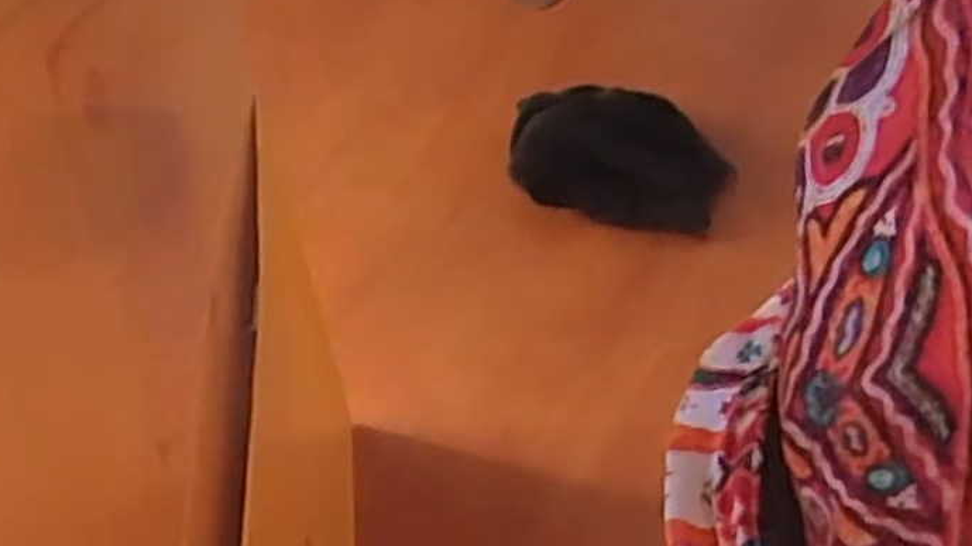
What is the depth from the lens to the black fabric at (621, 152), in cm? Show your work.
Opposite edges: (512, 132), (730, 183)
Physical size across the line of sight ≈ 15.8 cm
Apparent size = √((730 − 512)² + (183 − 132)²) = 224 px
Focal length ≈ 1020 px
Depth = focal length × physical size ÷ apparent size = 1020 × 15.8 ÷ 224 = 71.9 cm
